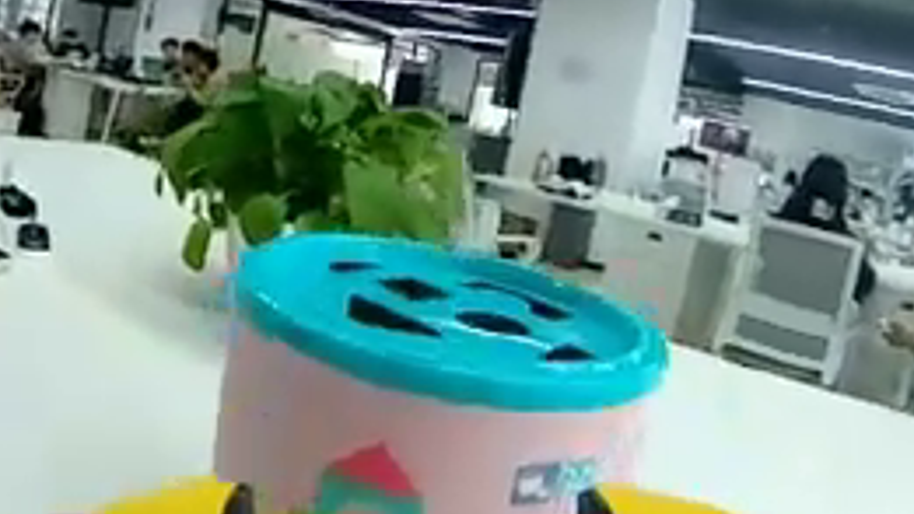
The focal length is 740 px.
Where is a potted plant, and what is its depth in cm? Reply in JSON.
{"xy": [278, 155], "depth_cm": 73.6}
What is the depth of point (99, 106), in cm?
624.8
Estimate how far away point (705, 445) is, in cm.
67.3
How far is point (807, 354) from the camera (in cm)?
237.4
